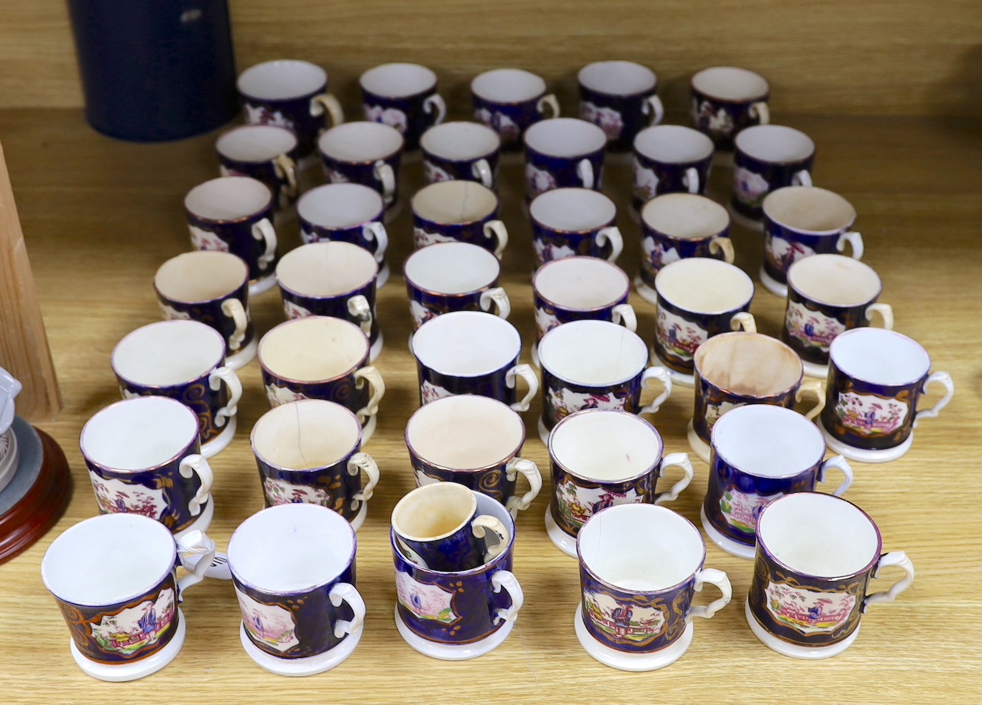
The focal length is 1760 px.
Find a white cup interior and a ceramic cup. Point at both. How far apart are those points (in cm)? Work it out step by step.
White cup interior: at (108, 559), depth ≈ 100.6 cm
Ceramic cup: at (124, 591), depth ≈ 99.9 cm
Gap across the image ≈ 2.0 cm
Depth gap = 100.6 - 99.9 = 0.7 cm
Straight-line distance = √(gap across the image² + depth gap²) = √(2.0² + 0.7²) = 2.1 cm
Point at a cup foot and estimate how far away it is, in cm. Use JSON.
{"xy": [301, 663], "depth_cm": 96.7}
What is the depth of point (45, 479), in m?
1.058
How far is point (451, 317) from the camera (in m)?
1.163
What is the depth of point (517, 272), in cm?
128.0
